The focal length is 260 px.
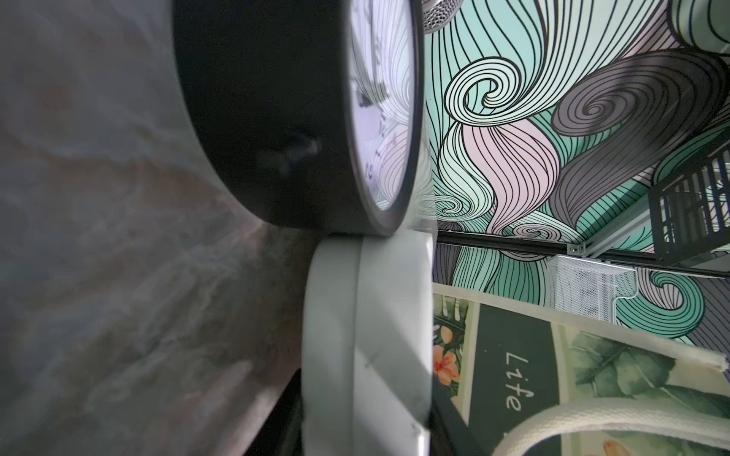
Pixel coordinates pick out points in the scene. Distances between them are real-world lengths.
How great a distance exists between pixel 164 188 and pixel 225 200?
1.7cm

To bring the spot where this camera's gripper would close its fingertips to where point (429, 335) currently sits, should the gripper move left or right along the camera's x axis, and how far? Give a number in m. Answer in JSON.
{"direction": "right", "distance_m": 0.020}

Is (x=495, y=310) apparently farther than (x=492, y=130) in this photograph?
No

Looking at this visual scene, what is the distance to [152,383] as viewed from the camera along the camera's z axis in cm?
6.1

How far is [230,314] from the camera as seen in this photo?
8.2cm

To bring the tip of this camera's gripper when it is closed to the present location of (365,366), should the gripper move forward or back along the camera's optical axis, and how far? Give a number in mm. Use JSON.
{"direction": "back", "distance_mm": 22}

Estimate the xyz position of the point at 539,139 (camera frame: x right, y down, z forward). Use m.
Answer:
(0.293, -0.143, 0.417)

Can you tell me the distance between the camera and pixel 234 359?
0.085 metres

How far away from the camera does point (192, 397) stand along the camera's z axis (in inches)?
2.84

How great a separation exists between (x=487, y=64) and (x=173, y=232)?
1.292 feet

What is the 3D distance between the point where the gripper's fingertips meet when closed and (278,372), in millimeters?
36

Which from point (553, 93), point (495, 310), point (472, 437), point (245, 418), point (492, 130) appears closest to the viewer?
point (472, 437)

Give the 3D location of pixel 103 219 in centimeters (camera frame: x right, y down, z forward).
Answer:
(-5.1, -0.3, 5.1)

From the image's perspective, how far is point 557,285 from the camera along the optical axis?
601mm

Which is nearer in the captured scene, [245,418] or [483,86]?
[245,418]

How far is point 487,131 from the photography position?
16.65 inches

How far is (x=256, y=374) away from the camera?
9.4 cm

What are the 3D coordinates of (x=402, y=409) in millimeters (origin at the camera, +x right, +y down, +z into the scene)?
(12, 46, 71)

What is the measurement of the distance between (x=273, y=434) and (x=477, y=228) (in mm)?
758

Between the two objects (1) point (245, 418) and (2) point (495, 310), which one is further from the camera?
(2) point (495, 310)

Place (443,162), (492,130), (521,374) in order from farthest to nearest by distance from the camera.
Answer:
1. (443,162)
2. (492,130)
3. (521,374)

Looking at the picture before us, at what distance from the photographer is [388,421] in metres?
0.071

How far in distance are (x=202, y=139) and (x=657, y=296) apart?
0.943 m

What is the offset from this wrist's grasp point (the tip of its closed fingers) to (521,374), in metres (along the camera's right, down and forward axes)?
(0.132, 0.058, 0.113)

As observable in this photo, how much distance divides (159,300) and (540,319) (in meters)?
0.277

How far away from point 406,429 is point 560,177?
568 mm

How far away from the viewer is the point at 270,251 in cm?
9.6
